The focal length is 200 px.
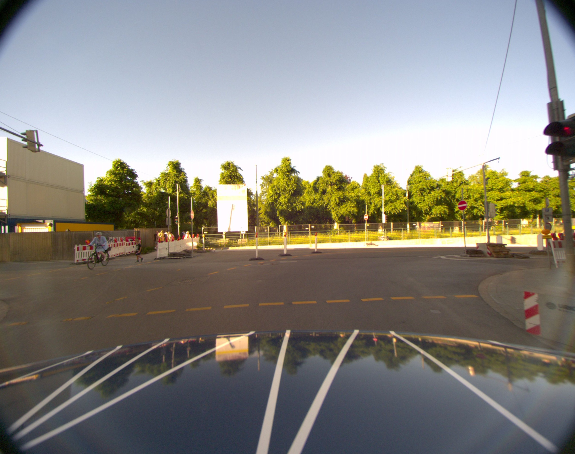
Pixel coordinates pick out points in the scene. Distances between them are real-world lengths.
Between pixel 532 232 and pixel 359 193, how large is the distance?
2253 centimetres

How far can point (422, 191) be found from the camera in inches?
1184

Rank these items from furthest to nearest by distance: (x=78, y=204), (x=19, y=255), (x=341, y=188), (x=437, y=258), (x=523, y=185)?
(x=523, y=185) → (x=341, y=188) → (x=78, y=204) → (x=19, y=255) → (x=437, y=258)

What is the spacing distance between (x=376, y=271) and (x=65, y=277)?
1289 cm

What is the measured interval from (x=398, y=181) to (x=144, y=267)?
60040 millimetres

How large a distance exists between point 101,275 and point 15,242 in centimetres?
1195

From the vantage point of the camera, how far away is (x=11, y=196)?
48.2ft

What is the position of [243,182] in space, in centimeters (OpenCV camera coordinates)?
(-581, -598, 2616)

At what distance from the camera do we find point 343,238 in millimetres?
20363

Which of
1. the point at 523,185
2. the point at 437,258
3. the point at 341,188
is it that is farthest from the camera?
the point at 523,185

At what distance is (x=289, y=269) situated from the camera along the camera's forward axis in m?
8.90

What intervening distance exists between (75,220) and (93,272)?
1564 centimetres

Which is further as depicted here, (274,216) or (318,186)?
(274,216)

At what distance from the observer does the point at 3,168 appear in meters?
14.3

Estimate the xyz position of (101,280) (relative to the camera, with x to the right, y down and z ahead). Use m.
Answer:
(-7.07, 1.93, 7.62)

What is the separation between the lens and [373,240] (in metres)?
21.3

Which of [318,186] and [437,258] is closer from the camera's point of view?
[437,258]

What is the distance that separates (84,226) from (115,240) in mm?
4846

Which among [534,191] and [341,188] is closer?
[341,188]

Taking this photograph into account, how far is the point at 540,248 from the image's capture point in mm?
13178

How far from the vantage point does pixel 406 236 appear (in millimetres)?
21175

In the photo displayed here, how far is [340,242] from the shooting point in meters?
20.2

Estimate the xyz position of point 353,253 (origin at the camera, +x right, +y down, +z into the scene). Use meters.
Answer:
(4.93, 1.86, 15.29)
